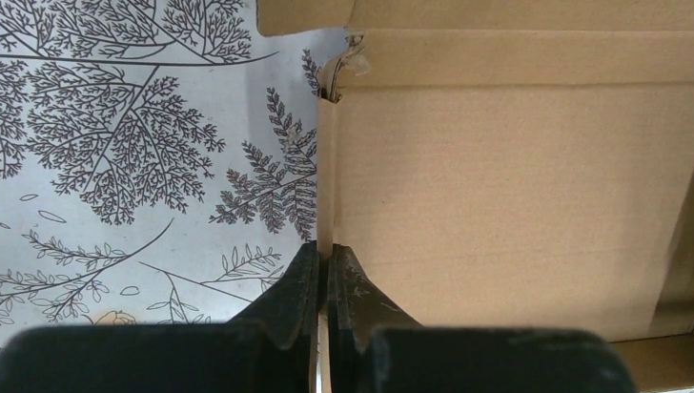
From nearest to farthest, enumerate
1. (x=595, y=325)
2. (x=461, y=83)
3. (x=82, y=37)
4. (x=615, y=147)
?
(x=82, y=37) → (x=461, y=83) → (x=615, y=147) → (x=595, y=325)

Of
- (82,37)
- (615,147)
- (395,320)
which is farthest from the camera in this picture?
(615,147)

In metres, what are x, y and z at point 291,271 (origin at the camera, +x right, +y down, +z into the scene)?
(-0.016, 0.021, 0.113)

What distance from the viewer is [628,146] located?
0.175m

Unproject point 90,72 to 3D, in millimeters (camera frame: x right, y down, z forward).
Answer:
(-84, -41, 131)

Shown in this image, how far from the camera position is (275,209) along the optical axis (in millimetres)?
157

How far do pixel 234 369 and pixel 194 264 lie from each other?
137 millimetres

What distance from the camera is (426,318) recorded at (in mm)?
181

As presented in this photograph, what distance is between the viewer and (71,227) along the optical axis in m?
0.145

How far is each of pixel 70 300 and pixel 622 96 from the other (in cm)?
23.3

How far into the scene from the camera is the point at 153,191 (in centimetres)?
14.6

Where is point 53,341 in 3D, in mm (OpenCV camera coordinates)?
(-23, 12, 32)

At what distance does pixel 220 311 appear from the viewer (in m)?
0.166

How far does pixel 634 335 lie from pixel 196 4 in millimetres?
248

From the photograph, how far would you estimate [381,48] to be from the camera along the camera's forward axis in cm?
13.9

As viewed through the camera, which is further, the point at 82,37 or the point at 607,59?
the point at 607,59

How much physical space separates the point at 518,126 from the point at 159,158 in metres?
0.136

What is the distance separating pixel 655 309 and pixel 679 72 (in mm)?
115

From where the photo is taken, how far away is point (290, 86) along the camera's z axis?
144 mm

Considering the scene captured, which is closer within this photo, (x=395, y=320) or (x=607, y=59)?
(x=395, y=320)

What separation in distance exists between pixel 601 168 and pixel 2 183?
22.9 centimetres

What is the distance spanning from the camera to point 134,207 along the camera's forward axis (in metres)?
0.147

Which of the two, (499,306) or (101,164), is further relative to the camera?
(499,306)
